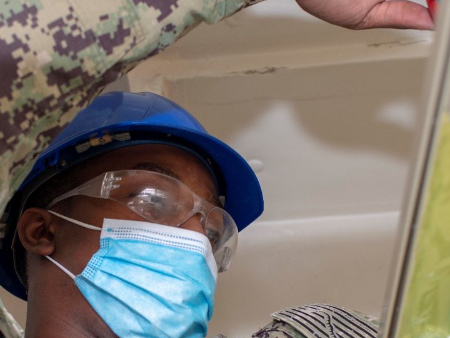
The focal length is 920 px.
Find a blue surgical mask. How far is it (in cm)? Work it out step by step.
Pixel: (150, 283)
Endpoints: (50, 211), (206, 324)
Span in the image = √((206 - 50)² + (324 - 211)²) = 193 px
Physical span ≈ 18.6 cm
Distance from the camera = focal length · physical span / span in the image = 920 · 18.6 / 193 = 88.7 cm
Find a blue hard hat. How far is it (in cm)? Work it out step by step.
Pixel: (113, 134)
Endpoints: (7, 204), (225, 144)
Span in the image = √((225 - 7)² + (204 - 144)²) = 226 px
Physical span ≈ 23.1 cm
Distance from the camera = focal length · physical span / span in the image = 920 · 23.1 / 226 = 94.0 cm
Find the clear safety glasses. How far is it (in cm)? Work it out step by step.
Pixel: (164, 205)
Endpoints: (94, 178), (236, 235)
Span in the image = √((236 - 94)² + (235 - 178)²) = 153 px
Physical span ≈ 15.3 cm
Distance from the camera = focal length · physical span / span in the image = 920 · 15.3 / 153 = 92.0 cm
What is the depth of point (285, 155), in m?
1.179
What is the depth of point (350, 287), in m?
1.259
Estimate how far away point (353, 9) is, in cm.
90.4
